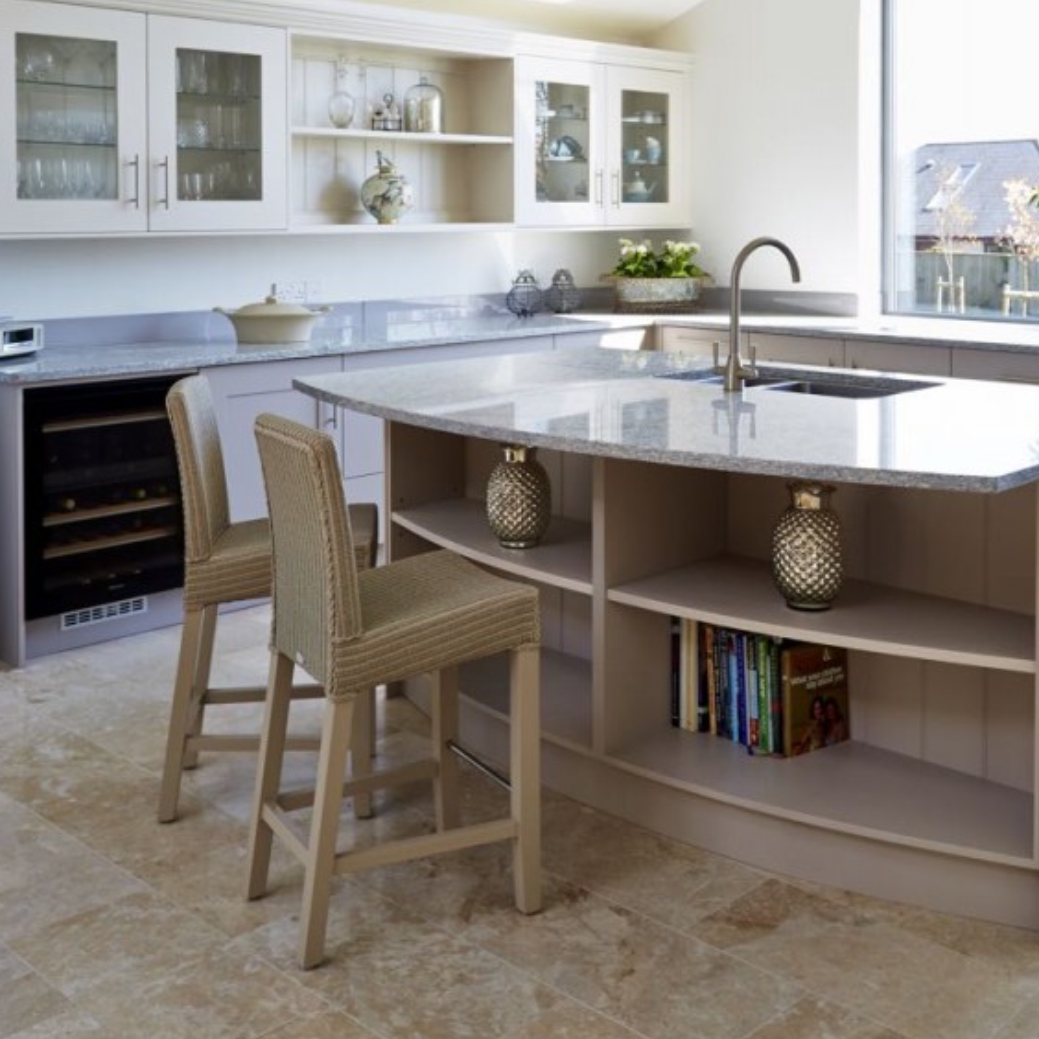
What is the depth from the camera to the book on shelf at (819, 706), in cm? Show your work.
Edge pixels: (799, 642), (801, 755)
Physical size across the line of sight: about 23.8 cm
Size in pixels = sqrt((801 - 799)^2 + (755 - 642)^2) = 113 px
Focal length: about 1400 px
Depth = focal length * physical size / size in pixels = 1400 * 23.8 / 113 = 294.9 cm
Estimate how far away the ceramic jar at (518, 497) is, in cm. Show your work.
Edge pixels: (516, 445), (516, 550)
Physical size across the line of sight: about 23.7 cm
Size in pixels = 550 - 445 = 105 px
Depth = focal length * physical size / size in pixels = 1400 * 23.7 / 105 = 316.0 cm
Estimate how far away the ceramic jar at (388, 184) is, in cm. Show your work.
Edge pixels: (384, 154), (384, 226)
Physical size across the line of sight: about 29.0 cm
Size in pixels = 226 - 154 = 72 px
Depth = focal length * physical size / size in pixels = 1400 * 29.0 / 72 = 563.9 cm
